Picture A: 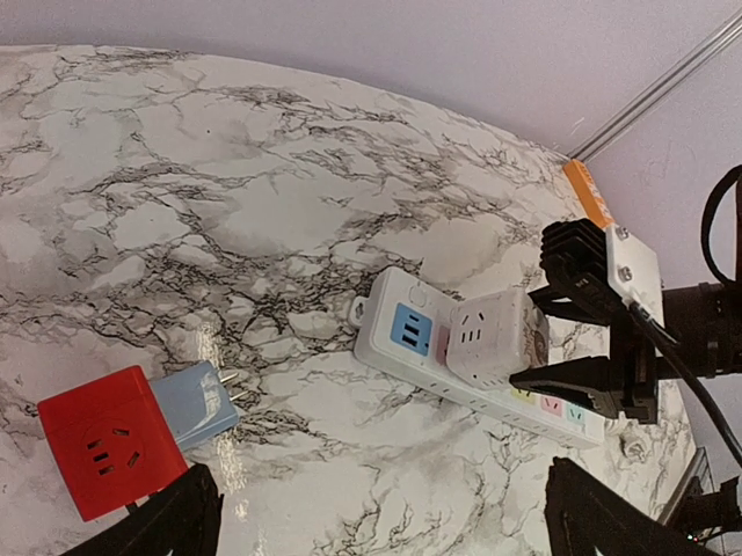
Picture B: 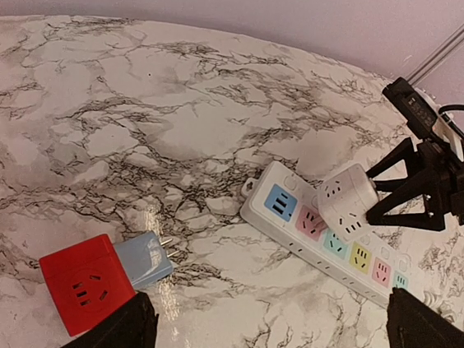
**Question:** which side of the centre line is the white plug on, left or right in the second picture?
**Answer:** right

